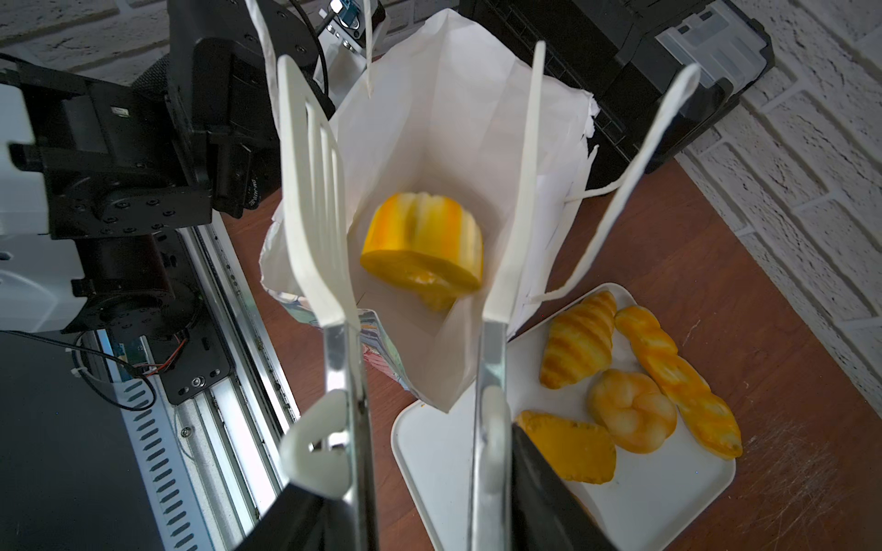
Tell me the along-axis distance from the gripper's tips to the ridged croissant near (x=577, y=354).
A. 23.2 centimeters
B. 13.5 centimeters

A

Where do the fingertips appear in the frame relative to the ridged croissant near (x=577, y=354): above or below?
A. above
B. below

B

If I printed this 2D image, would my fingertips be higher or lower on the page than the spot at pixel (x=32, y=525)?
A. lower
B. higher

B

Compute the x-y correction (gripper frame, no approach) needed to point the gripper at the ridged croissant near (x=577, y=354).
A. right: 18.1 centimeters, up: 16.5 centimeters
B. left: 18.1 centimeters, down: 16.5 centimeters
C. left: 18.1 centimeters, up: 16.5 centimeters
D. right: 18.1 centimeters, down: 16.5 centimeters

D

